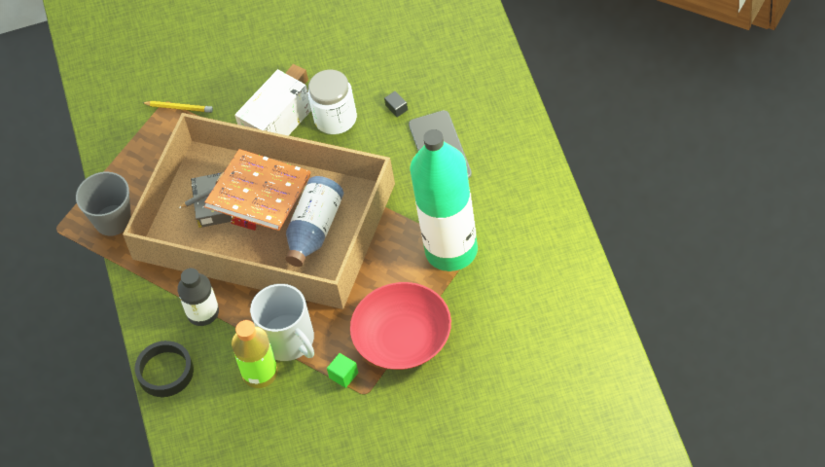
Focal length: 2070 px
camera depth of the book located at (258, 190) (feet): 11.2
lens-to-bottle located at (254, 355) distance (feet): 10.6
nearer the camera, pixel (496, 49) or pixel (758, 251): pixel (496, 49)
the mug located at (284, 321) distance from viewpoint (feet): 11.1
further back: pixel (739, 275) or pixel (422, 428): pixel (739, 275)
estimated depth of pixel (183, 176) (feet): 11.7
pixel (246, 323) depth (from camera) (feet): 10.6
